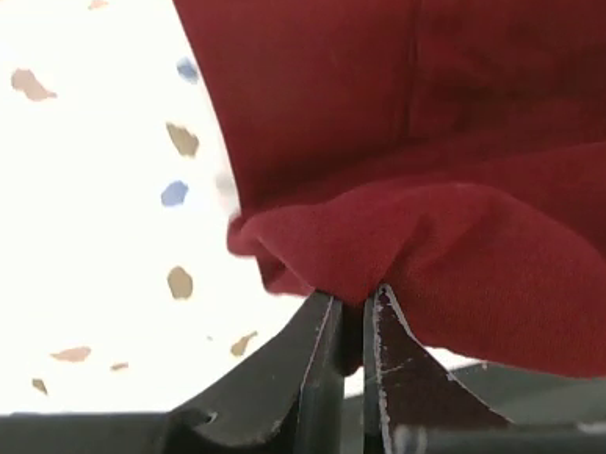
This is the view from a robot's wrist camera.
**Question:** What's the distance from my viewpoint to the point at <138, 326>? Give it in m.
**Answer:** It's roughly 0.313 metres from the lens.

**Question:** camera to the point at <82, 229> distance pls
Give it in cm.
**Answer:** I'd say 29.0 centimetres.

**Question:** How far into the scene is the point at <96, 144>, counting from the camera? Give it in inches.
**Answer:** It's roughly 10.9 inches from the lens.

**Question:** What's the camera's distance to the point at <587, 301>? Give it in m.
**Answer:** Maybe 0.146 metres.

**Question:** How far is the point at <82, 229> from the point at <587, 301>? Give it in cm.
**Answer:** Straight line: 22.3 centimetres.

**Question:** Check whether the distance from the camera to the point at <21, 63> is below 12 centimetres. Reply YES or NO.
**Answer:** NO

